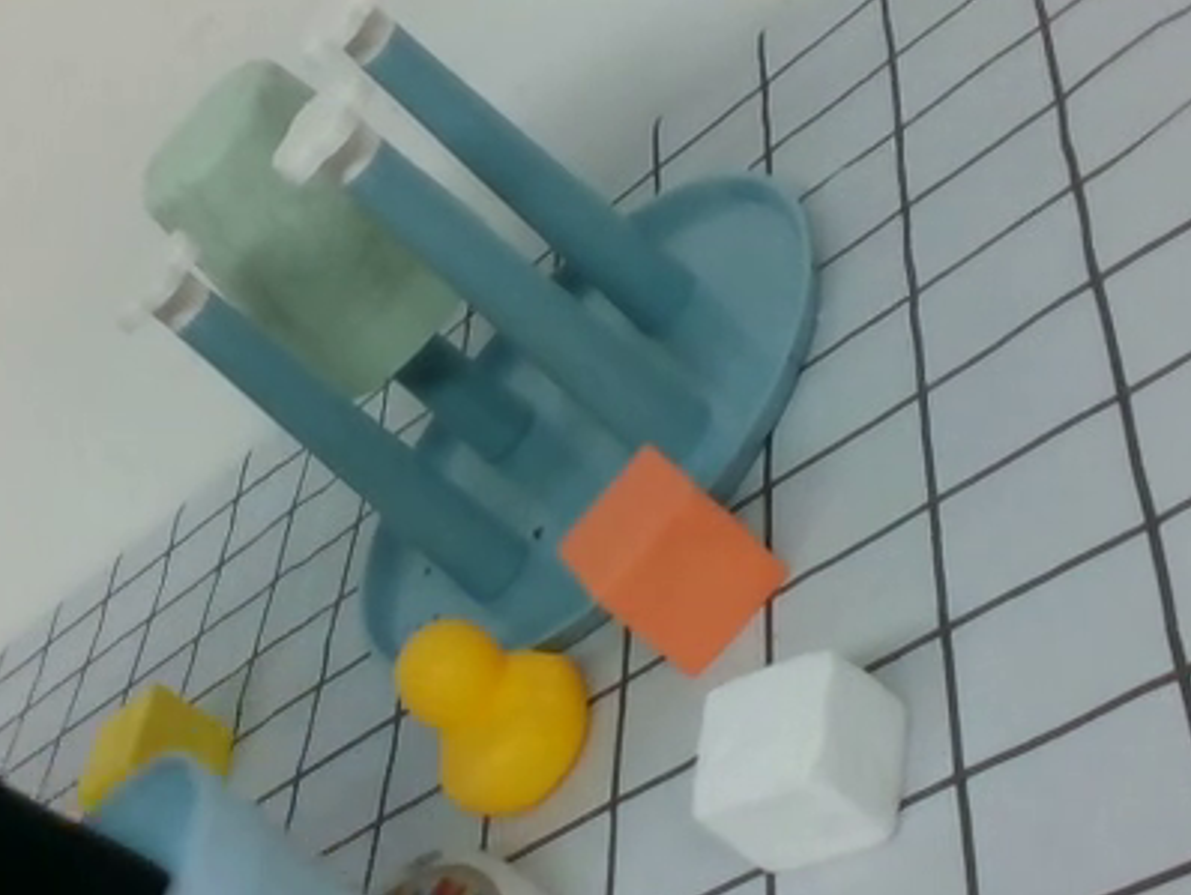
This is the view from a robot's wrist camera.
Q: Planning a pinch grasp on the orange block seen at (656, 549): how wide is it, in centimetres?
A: roughly 4.2 centimetres
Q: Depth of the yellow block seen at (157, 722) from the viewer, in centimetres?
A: roughly 55.0 centimetres
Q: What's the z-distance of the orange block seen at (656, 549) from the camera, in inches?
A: roughly 15.1 inches
